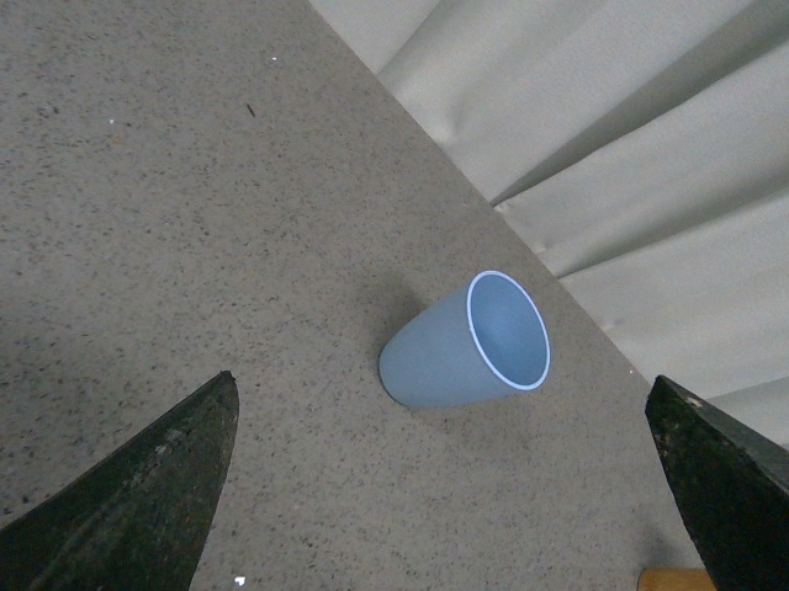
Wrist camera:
Looking at the picture, what's the actual width of the blue cup?
(A) 6.9 cm (B) 4.6 cm (C) 10.4 cm (D) 3.0 cm
(A) 6.9 cm
I'd like the distance from the camera to the blue cup.
(A) 28.3 cm (B) 13.6 cm
(A) 28.3 cm
How long is the blue cup from one end to the other?
(A) 7.4 cm (B) 18.0 cm (C) 11.6 cm (D) 4.8 cm
(C) 11.6 cm
